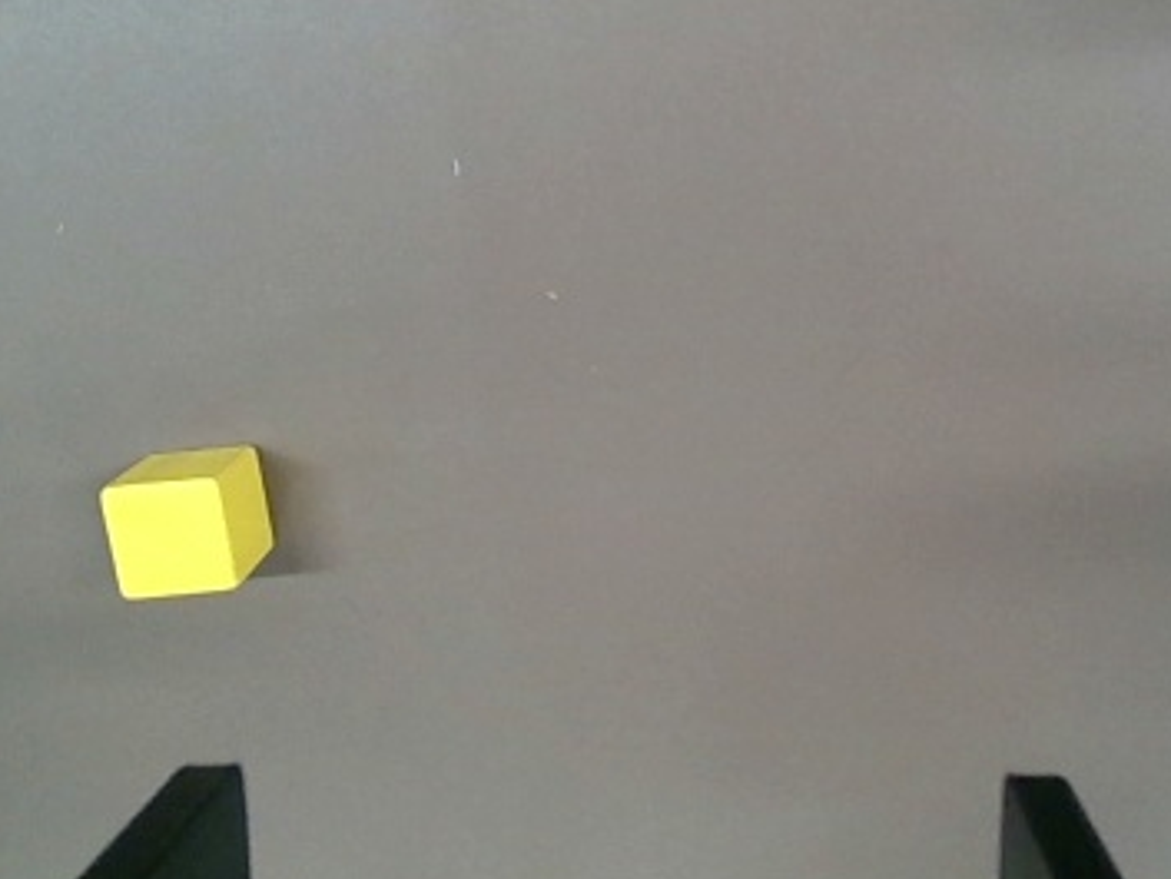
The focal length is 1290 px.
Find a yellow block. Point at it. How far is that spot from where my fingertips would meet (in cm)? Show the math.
Where the fingertips would meet: pixel (637, 807), depth ≈ 16.4 cm
Yellow block: pixel (187, 515), depth ≈ 51.7 cm
Forward = object depth - fingertip depth = 51.7 - 16.4 = 35.3 cm
Right of the fingertips ≈ -20.5 cm
Down from the fingertips ≈ 1.1 cm
Straight-line distance = sqrt(forward^2 + right^2 + down^2) = sqrt(35.3^2 + (-20.5)^2 + 1.1^2) = 40.8 cm
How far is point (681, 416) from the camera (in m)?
0.563
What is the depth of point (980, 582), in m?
0.578
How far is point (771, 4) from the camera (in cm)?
52.8
